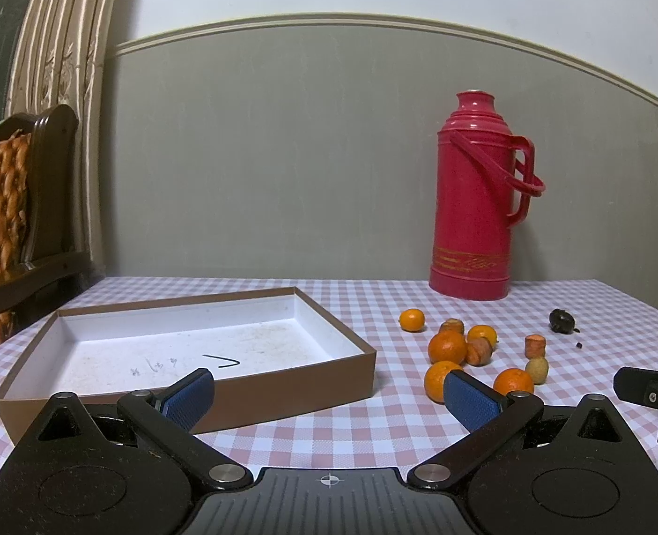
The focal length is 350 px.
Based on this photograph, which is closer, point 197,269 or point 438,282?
point 438,282

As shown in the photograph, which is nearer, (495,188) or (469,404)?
(469,404)

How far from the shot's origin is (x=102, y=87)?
62.6cm

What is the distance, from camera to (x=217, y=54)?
62.1 cm

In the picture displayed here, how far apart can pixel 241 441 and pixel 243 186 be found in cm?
54.7

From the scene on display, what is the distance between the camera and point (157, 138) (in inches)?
25.95

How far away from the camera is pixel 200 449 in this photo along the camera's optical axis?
0.07m

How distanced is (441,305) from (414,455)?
13.78 inches

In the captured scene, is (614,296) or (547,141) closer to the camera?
(614,296)

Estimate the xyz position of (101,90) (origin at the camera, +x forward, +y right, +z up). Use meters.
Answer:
(0.628, -0.539, 0.431)

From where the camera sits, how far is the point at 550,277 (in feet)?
2.33

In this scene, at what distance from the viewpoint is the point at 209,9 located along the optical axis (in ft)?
2.00

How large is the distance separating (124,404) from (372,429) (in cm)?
21.3

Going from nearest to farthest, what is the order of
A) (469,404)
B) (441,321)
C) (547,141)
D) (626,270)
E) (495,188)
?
(469,404) < (441,321) < (495,188) < (547,141) < (626,270)

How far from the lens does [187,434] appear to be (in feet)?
0.24

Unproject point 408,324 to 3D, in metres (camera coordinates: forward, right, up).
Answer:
(0.436, 0.102, -0.073)

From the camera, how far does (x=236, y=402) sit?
243 millimetres

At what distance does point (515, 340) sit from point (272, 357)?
30.6 centimetres

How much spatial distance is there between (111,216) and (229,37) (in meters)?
0.48

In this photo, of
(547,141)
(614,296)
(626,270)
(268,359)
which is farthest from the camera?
(626,270)

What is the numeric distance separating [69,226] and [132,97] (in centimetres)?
32.2

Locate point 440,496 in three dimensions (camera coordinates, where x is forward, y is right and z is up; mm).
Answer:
(51, 20, -41)

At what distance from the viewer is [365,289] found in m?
0.62
